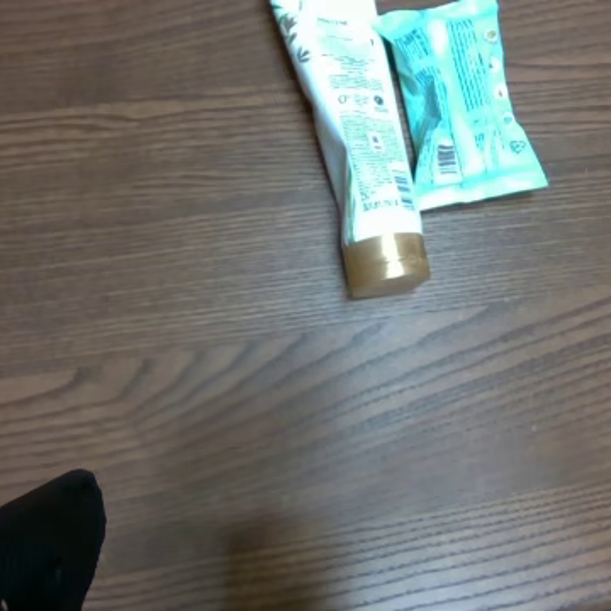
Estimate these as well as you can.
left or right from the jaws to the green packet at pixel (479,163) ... right
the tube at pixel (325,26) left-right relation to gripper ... left
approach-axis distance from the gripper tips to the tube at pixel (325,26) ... 30.3 cm
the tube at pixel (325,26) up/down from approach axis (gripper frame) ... 7.9 cm up
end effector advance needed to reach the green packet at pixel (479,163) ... 27.5 cm
